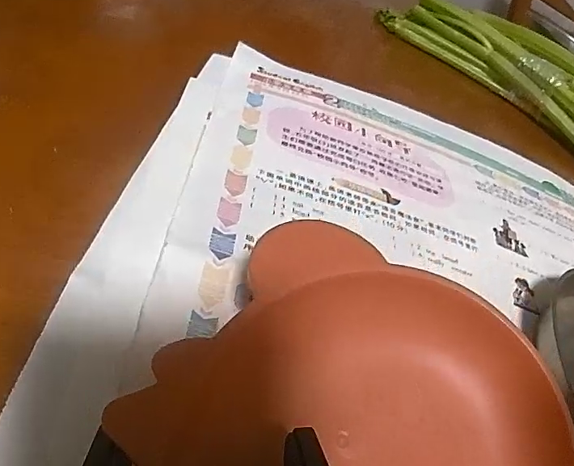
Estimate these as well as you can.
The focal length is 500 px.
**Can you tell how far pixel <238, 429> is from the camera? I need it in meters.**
0.12m.

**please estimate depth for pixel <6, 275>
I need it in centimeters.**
15cm.

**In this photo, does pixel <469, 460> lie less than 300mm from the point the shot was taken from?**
Yes.

